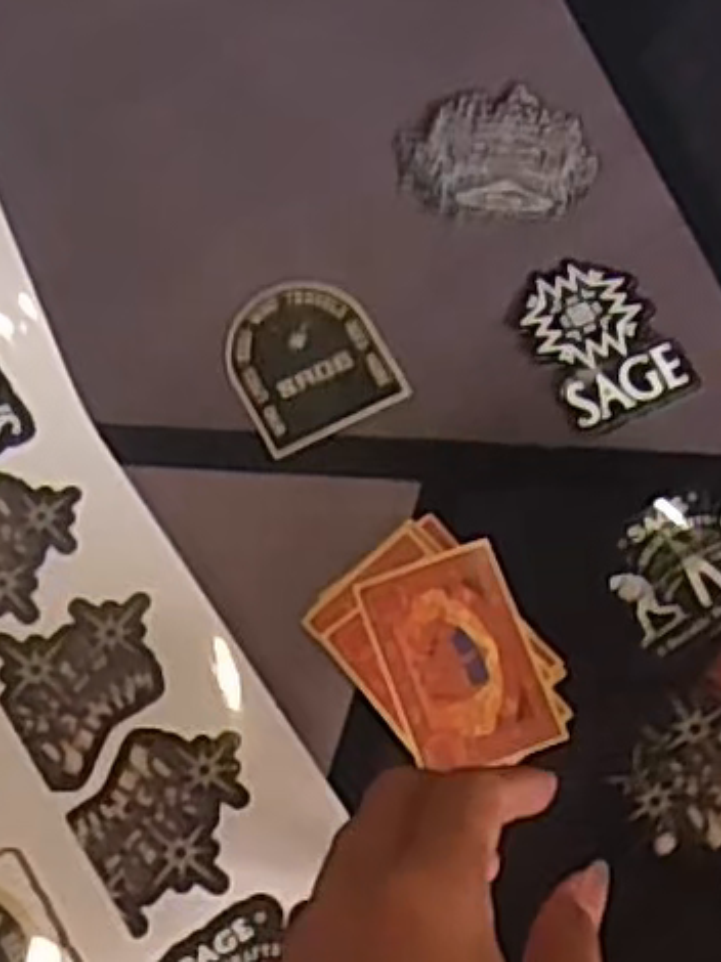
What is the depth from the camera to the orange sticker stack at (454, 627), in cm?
47.5
